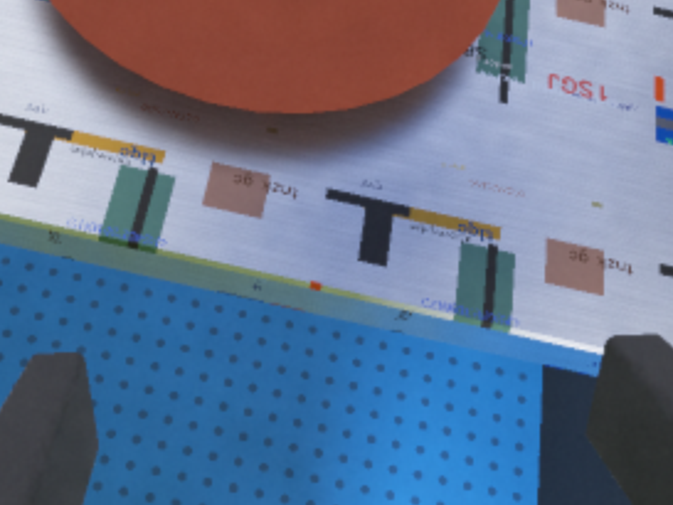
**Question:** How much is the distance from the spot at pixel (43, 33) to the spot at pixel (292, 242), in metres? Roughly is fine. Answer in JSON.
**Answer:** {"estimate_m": 0.16}

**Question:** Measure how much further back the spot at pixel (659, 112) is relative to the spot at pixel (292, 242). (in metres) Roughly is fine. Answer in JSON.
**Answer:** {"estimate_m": 0.08}

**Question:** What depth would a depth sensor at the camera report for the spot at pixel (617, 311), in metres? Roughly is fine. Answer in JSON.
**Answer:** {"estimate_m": 0.35}

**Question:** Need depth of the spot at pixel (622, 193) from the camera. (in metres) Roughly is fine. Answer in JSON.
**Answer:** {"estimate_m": 0.38}

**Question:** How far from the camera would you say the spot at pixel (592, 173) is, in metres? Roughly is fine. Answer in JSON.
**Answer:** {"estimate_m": 0.38}

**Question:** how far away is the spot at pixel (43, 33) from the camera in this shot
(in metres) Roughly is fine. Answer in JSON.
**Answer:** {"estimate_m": 0.34}

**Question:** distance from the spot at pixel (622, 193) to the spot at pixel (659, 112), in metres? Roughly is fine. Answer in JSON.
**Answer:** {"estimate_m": 0.06}

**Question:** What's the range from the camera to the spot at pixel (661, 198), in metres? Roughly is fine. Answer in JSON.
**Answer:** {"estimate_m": 0.38}

